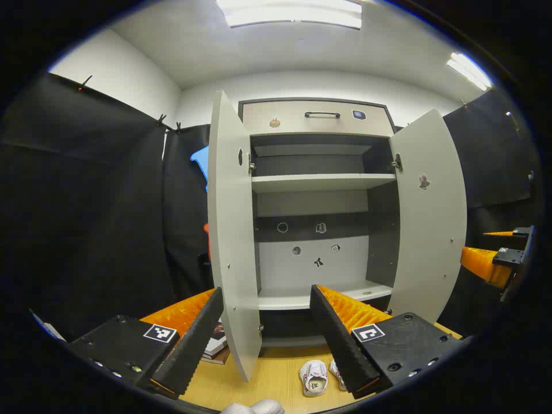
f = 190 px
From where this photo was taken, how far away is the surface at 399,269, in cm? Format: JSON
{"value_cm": 41.8}

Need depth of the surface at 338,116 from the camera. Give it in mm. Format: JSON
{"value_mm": 487}

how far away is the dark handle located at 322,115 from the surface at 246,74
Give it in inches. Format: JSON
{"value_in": 57.9}

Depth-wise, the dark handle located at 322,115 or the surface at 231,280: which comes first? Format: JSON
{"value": "surface at 231,280"}

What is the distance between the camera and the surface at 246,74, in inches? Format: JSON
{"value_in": 52.2}

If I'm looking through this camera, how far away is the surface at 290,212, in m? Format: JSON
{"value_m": 0.697}

